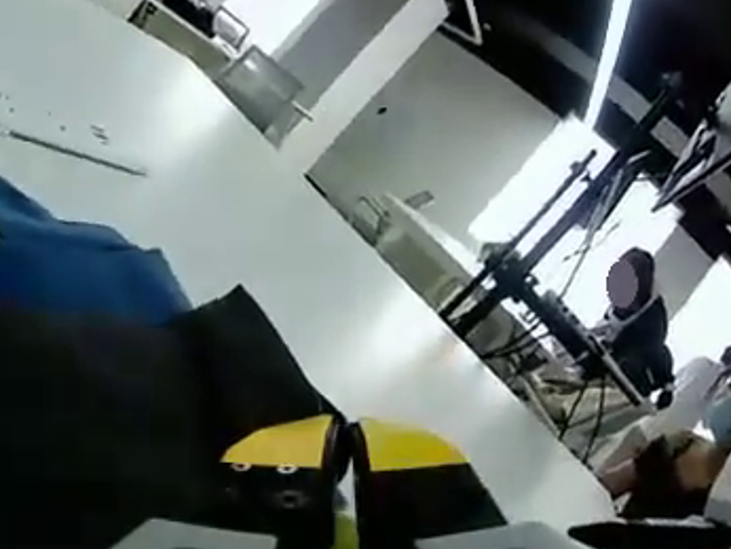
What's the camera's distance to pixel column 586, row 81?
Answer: 368.5 centimetres, roughly.
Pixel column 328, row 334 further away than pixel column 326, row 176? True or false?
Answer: false
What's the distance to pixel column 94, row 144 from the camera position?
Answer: Its depth is about 25.0 centimetres.
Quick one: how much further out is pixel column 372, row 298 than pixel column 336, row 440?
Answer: By about 36.2 centimetres.
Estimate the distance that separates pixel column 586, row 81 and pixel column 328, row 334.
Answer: They're about 445.6 centimetres apart.
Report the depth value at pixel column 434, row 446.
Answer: It's roughly 10.4 centimetres from the lens.
